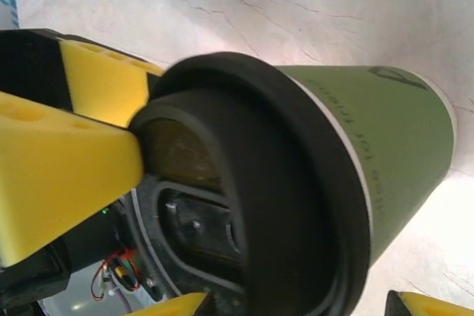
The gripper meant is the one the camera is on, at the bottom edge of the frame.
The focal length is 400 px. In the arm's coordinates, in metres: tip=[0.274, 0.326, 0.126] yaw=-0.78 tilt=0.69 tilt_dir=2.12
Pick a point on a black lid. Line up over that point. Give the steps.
Black lid: at (270, 213)
Spot straight below the gripper: (300, 312)
Gap right in the picture ≈ -0.003 m
Gap up in the picture ≈ 0.026 m
Picture right, in the arm's axes = (cos(yaw), sin(yaw)) = (cos(-0.78), sin(-0.78)) = (0.711, -0.703)
Picture up, in the arm's axes = (-sin(yaw), cos(yaw)) = (0.703, 0.711)
Move = gap right × picture right + gap up × picture up = -0.003 × (0.711, -0.703) + 0.026 × (0.703, 0.711) = (0.016, 0.021) m
New position = tip + move = (0.274, 0.326) + (0.016, 0.021) = (0.290, 0.347) m
Length of the move = √(0.016² + 0.021²) = 0.026 m
Lined up before moving (within 0.02 m)? 0.026 ≥ 0.02, so no
